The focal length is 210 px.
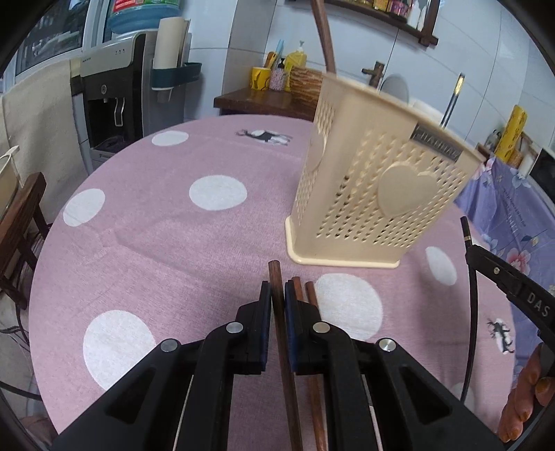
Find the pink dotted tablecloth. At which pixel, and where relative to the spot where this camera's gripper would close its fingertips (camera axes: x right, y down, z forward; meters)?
(167,243), offset (-0.103, -0.025, 0.048)

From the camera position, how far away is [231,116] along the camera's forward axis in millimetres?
440

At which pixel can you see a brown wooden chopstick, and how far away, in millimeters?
(276, 278), 129 millimeters

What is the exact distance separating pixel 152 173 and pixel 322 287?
25.2 centimetres

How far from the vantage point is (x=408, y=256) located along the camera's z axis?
0.230 m

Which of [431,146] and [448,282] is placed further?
[448,282]

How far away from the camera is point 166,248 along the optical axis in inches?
6.86

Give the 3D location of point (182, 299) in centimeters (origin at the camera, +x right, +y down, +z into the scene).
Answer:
(-7.4, 5.1, 14.7)

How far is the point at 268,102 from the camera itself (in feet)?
1.974

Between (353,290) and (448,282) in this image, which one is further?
(448,282)

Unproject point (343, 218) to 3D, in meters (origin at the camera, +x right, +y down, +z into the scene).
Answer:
(0.050, -0.011, 0.157)

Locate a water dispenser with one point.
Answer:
(111, 90)

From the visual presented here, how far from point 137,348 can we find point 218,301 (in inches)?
2.96

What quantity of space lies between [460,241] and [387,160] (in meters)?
0.333

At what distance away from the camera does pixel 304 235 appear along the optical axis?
6.86 inches

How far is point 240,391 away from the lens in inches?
4.34

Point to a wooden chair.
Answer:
(21, 222)

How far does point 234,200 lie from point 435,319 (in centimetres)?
26.6

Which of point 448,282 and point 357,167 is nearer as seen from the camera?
point 357,167

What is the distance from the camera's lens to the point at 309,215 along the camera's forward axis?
0.517 feet

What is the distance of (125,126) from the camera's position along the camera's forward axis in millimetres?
489

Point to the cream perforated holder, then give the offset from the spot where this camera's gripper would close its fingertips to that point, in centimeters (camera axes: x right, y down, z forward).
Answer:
[375,194], offset (6.9, -6.2, 0.7)
